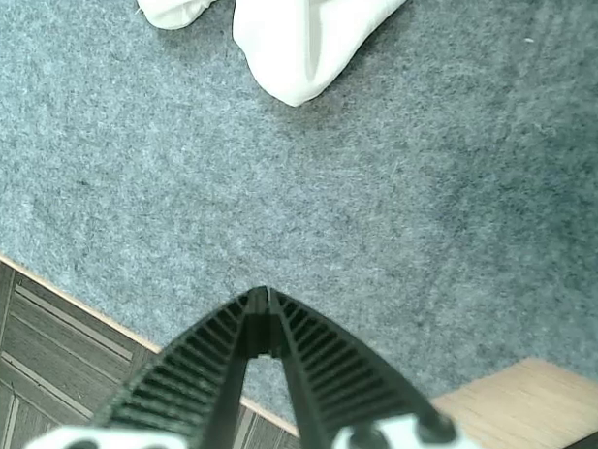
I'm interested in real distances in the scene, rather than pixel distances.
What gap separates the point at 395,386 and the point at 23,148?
0.312m

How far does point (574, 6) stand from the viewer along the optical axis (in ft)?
0.590

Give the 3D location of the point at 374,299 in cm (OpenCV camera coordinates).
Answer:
(3.8, 3.8, 22.2)

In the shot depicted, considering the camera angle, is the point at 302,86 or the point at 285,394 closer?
the point at 302,86

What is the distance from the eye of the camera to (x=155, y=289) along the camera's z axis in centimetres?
27.2

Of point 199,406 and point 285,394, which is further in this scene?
point 285,394

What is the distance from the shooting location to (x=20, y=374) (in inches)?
52.96

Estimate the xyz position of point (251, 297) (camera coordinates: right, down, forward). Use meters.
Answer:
(-0.014, 0.021, 0.127)

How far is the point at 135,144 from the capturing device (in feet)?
0.876

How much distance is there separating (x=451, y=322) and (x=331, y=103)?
121 mm

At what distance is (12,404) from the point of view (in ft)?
4.509

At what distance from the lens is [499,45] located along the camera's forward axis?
191 millimetres

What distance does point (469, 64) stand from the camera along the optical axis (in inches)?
7.71

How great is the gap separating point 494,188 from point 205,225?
15.3 cm

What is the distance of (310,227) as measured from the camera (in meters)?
0.230

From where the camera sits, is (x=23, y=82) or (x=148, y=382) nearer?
(x=148, y=382)

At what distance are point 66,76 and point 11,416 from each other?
4.989ft

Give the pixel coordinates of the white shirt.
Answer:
(311, 28)
